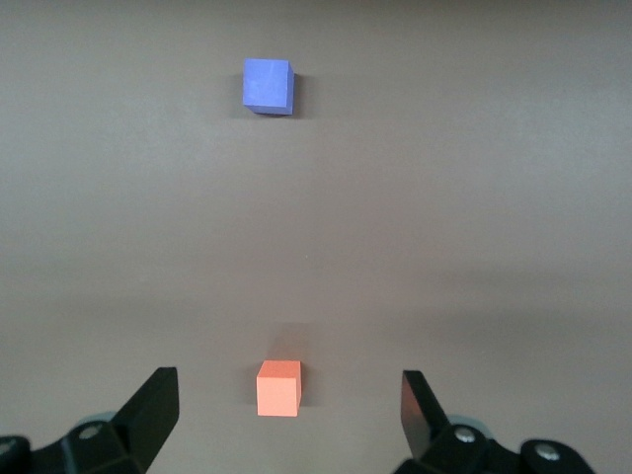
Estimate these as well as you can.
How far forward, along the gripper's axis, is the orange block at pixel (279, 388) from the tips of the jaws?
39.0 centimeters
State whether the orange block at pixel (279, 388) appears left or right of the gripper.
Left
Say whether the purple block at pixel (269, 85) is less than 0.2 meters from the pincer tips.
No
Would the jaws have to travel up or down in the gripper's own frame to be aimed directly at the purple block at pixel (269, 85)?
Up
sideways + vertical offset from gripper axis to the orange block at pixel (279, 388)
Left 4.4 centimeters, then down 21.3 centimeters
